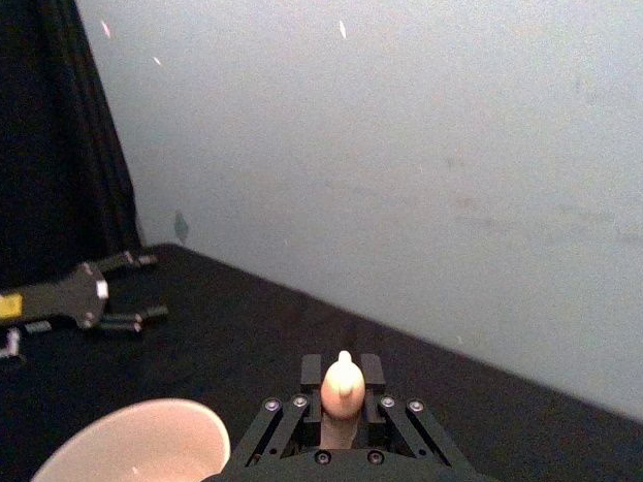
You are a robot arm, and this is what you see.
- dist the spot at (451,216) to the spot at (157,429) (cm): 34.0
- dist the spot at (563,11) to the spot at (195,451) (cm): 44.7
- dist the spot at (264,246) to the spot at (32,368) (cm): 35.5
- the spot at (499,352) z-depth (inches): 17.4
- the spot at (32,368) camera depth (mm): 514
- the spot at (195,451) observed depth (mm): 322
